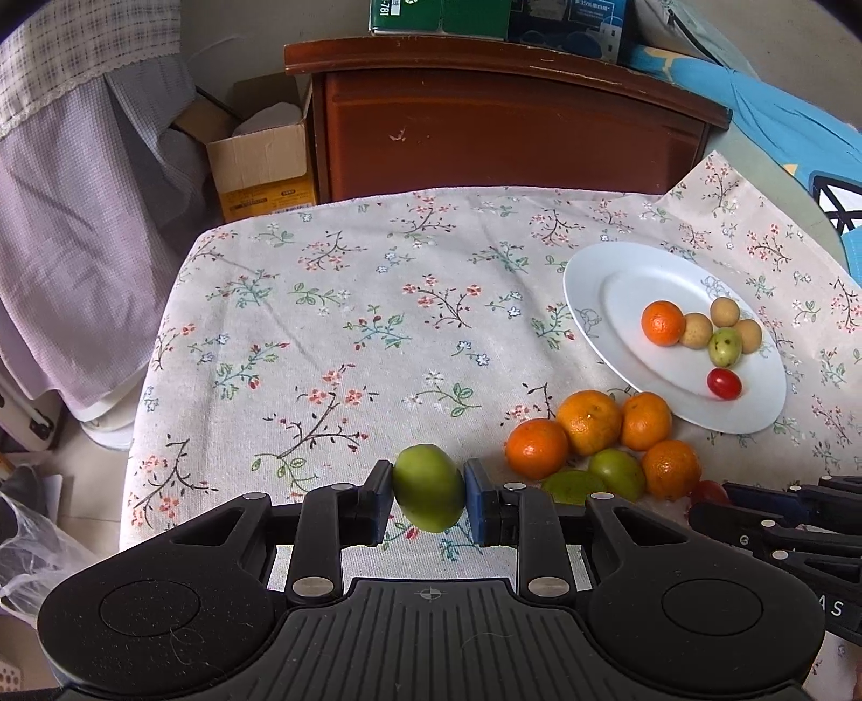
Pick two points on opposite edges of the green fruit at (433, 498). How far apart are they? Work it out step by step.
True size ~ 3.4 cm
Edge pixels: (412, 446), (446, 530)
Apparent size = sqrt((446 - 412)**2 + (530 - 446)**2) = 91 px
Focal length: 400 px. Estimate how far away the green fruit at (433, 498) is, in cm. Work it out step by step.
Depth = focal length * true size / apparent size = 400 * 3.4 / 91 = 14.9 cm
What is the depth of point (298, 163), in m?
0.42
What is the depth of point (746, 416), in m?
0.21
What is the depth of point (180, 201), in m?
0.40
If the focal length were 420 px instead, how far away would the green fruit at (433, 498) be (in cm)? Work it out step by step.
Depth = focal length * true size / apparent size = 420 * 3.4 / 91 = 15.7 cm
